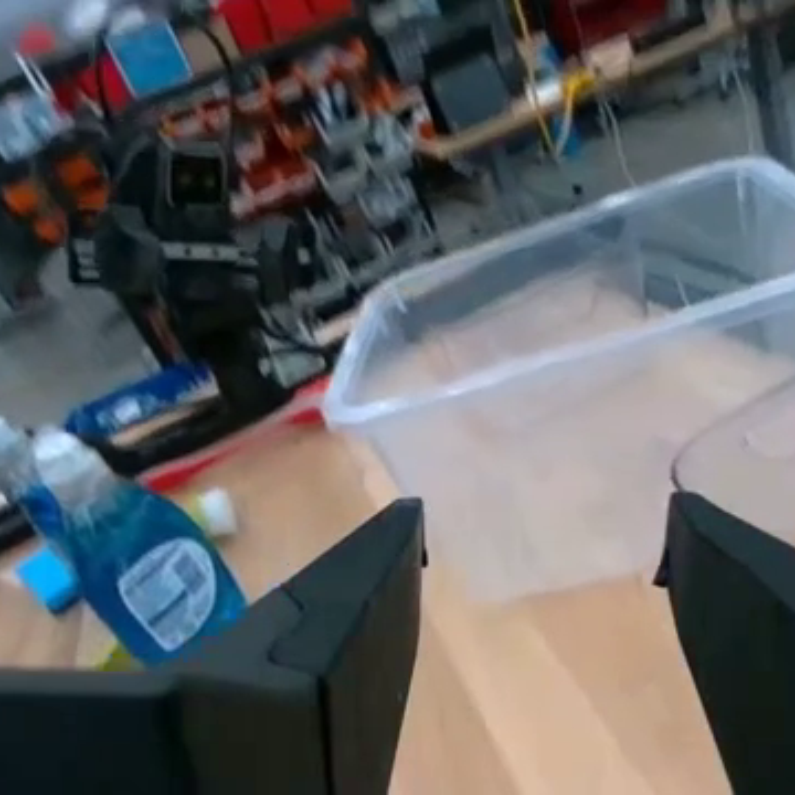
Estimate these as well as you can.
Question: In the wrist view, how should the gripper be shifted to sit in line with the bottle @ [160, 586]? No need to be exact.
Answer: left 0.19 m / down 0.19 m

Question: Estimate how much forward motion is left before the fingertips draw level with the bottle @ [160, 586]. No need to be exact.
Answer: 0.26 m

